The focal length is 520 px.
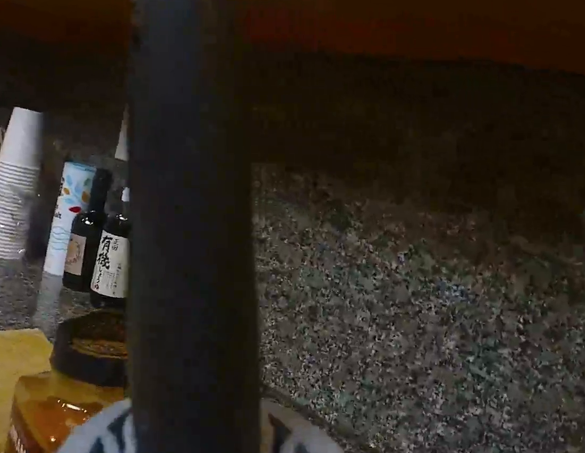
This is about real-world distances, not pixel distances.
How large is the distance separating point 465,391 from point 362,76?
38.7cm

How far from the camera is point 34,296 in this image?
2.539 ft

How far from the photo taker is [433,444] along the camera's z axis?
1.873 feet

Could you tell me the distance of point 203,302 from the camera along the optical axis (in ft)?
0.250

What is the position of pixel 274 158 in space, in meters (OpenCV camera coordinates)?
(-0.023, -0.097, 0.735)

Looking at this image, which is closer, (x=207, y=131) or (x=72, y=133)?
(x=207, y=131)

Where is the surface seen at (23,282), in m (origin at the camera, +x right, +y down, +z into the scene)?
(-0.461, 0.094, 0.830)

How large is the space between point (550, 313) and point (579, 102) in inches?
8.18

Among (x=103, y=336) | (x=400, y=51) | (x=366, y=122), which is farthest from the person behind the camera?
(x=366, y=122)

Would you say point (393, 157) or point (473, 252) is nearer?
point (473, 252)

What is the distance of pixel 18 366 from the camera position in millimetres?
525

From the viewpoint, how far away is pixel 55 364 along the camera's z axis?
26.6 cm

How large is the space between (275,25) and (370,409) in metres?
0.473

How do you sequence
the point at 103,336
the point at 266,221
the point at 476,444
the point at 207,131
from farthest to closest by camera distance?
the point at 266,221
the point at 476,444
the point at 103,336
the point at 207,131

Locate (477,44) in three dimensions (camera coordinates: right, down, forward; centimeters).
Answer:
(18.4, -17.9, 52.5)

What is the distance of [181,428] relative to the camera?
0.078 meters

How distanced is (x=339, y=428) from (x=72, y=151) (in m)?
0.768

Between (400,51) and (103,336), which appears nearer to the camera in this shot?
(103,336)

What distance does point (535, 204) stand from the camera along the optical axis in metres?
0.539

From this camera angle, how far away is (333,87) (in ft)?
2.258

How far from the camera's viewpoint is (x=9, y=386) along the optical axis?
475 millimetres

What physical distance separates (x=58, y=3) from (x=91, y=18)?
2.29 inches

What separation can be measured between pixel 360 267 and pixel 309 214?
0.337 feet
